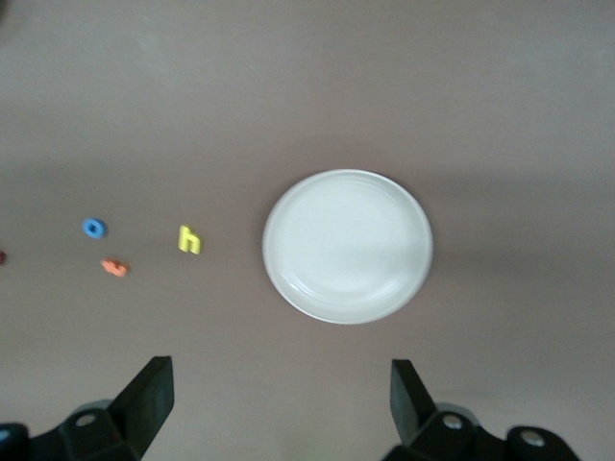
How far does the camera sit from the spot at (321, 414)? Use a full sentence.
Looking through the camera, the spot at (321, 414) is about 0.561m away.
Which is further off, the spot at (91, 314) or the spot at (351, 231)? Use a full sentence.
Ranking the spot at (91, 314) and the spot at (351, 231) by depth, the farther comes out as the spot at (91, 314).
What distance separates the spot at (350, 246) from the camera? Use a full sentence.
The depth of the spot at (350, 246) is 0.465m.
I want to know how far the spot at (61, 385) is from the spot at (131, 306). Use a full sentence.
From the spot at (61, 385) to the spot at (131, 306) it is 0.200m.
